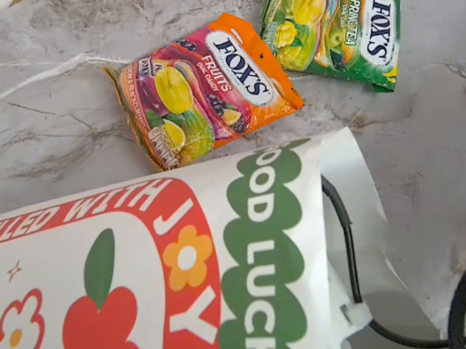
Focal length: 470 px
I need the width of the orange packet at pixel (207, 89). Answer in metres. 0.159 m
Could you tell me how far apart the green-yellow packet at pixel (330, 22) and the orange packet at pixel (207, 89) really are in metres? 0.153 m
